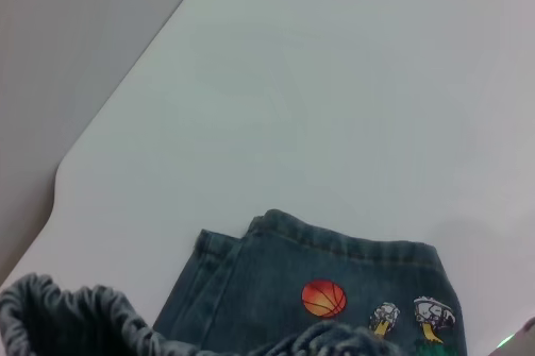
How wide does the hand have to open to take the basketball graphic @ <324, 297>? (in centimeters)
~2.8 cm.
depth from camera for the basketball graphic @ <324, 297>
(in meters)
~0.431 m.
